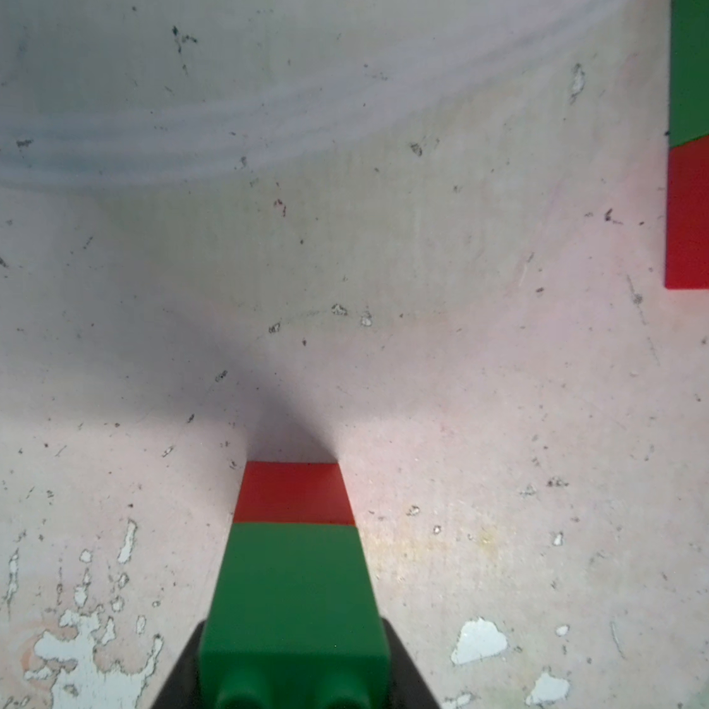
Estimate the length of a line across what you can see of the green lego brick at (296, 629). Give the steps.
Actual span ≈ 3.0 cm
Edges: (205, 629), (383, 629)
Span in pixels = 383 - 205 = 178 px
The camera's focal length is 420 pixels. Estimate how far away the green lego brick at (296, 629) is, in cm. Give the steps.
Distance from the camera = focal length · actual span / span in pixels = 420 · 3.0 / 178 = 7.1 cm
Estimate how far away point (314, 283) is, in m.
0.130
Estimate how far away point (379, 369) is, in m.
0.136
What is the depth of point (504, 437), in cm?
14.1
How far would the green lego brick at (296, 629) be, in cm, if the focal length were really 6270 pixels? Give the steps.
Distance from the camera = focal length · actual span / span in pixels = 6270 · 3.0 / 178 = 105.7 cm
